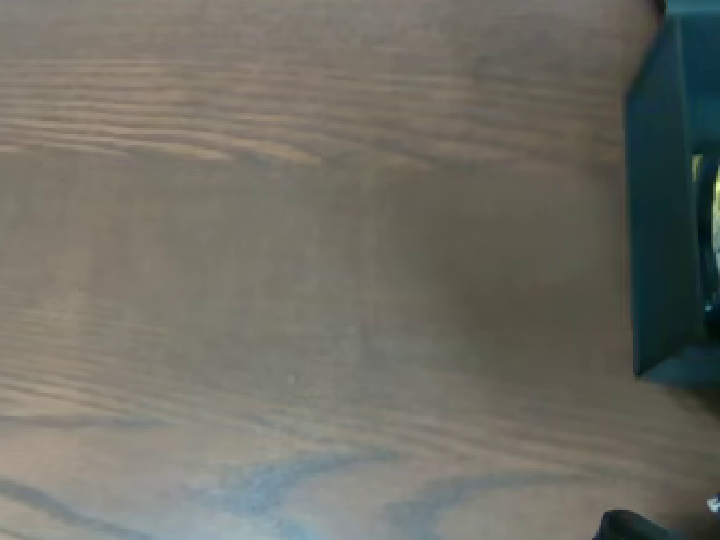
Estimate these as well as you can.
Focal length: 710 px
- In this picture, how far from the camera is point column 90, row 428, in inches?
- It's roughly 16.4in from the lens.
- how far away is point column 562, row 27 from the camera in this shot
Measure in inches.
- About 19.4in.
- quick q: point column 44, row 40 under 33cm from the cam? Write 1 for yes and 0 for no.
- 0
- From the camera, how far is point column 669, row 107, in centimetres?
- Close to 39.4cm.
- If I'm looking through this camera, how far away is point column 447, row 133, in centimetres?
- Around 47.0cm.
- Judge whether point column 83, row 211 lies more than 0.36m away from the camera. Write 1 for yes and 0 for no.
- 1
